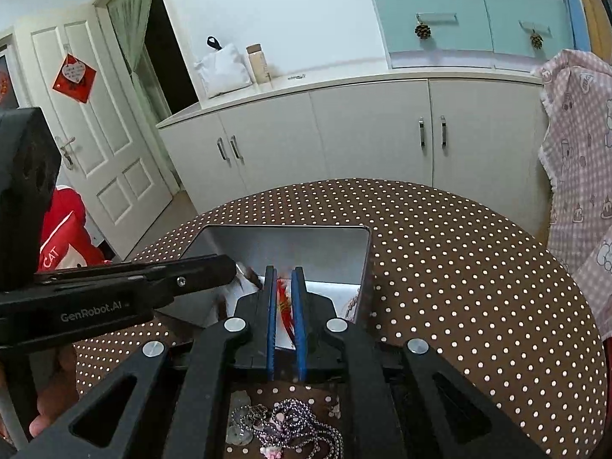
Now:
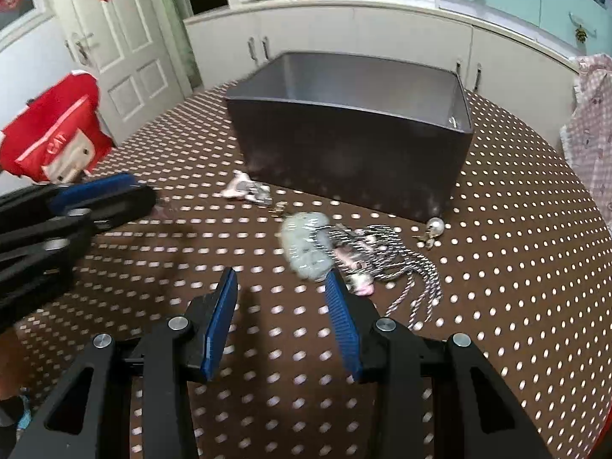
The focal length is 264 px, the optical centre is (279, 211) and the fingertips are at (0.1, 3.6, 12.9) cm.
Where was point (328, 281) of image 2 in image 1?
[249, 446]
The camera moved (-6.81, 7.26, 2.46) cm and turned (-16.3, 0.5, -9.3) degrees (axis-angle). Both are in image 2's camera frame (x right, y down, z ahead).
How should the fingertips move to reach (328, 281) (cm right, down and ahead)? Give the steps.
Same point in image 1: (249, 446)
Lens distortion: too large to triangulate
Depth by eye ≈ 11.2 cm
Right of the camera = (x - centre x) · depth / focal length = (328 - 279) · 11.2 / 264 = 2.1 cm
Down from the camera = (y - centre y) · depth / focal length = (281 - 211) · 11.2 / 264 = 3.0 cm
Offset = (right, down, depth) - fingertips = (2.1, 3.0, 11.2) - (0.1, 3.6, 12.9) = (2.0, -0.6, -1.7) cm
Between the fingers? maybe
